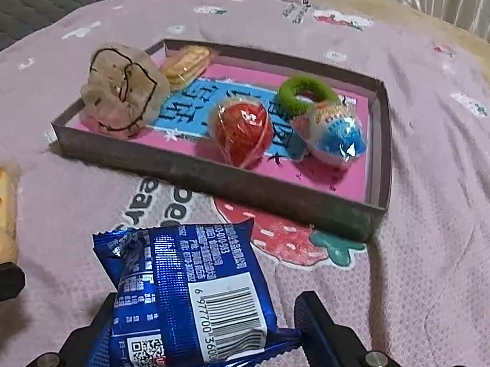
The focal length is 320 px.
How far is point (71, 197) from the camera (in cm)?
24.4
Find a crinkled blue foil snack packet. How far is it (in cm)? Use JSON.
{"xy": [185, 308], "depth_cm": 9.8}
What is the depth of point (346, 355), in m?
0.08
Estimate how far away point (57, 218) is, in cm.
22.7
